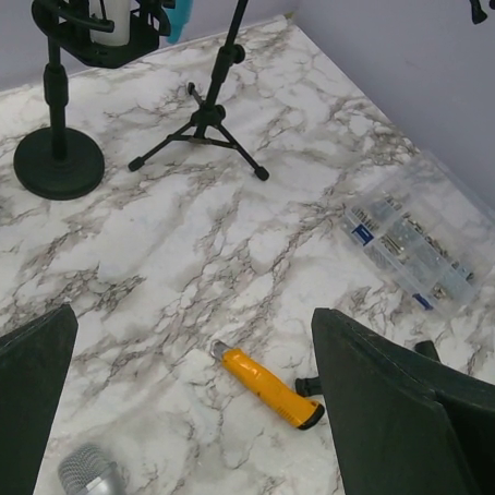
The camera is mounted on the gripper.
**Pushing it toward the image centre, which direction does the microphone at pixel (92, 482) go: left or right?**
right

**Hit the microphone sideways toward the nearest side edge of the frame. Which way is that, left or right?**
left

